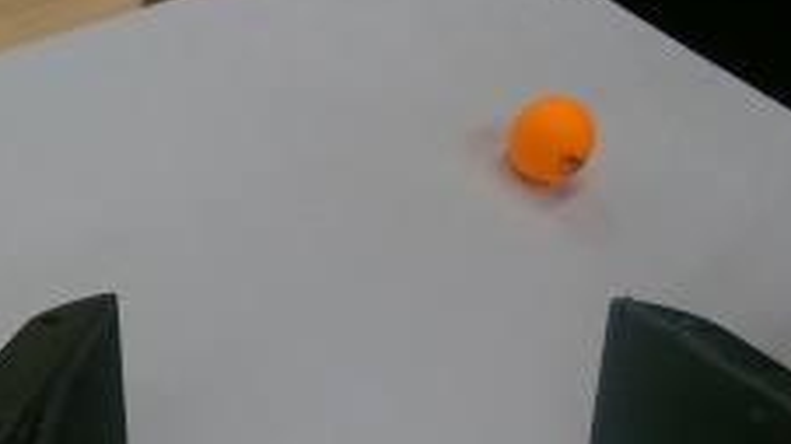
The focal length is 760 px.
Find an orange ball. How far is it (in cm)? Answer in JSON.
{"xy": [554, 138], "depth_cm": 35.3}
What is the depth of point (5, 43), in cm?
39.9
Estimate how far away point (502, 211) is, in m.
0.359
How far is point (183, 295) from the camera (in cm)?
29.4
